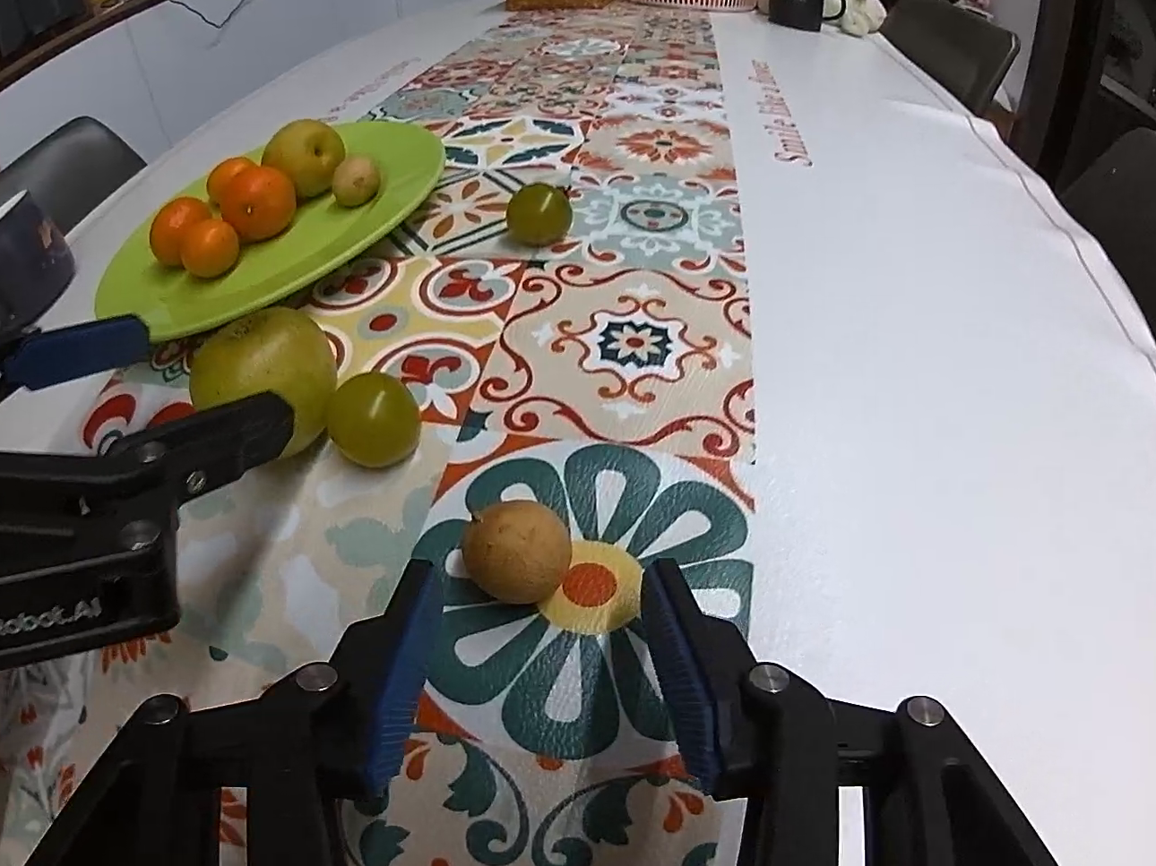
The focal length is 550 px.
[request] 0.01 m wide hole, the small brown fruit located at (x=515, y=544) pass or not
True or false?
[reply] False
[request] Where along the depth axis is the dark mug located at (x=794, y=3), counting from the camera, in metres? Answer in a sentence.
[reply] From the lens, the dark mug located at (x=794, y=3) is about 0.558 m away.
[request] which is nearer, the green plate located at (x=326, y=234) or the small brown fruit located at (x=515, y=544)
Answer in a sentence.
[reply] Measured from the camera, the closer of the green plate located at (x=326, y=234) and the small brown fruit located at (x=515, y=544) is the small brown fruit.
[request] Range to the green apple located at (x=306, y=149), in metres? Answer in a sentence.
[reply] The depth of the green apple located at (x=306, y=149) is 0.258 m.
